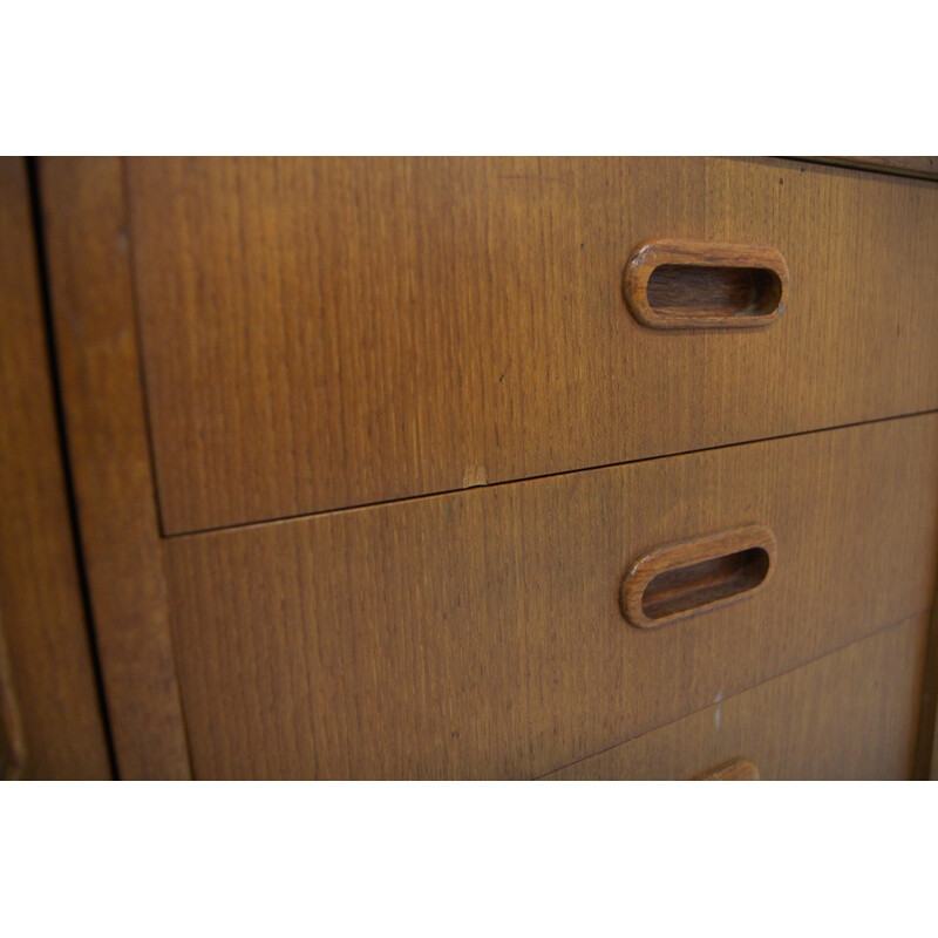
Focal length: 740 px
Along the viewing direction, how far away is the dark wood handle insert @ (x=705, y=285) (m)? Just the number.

0.345

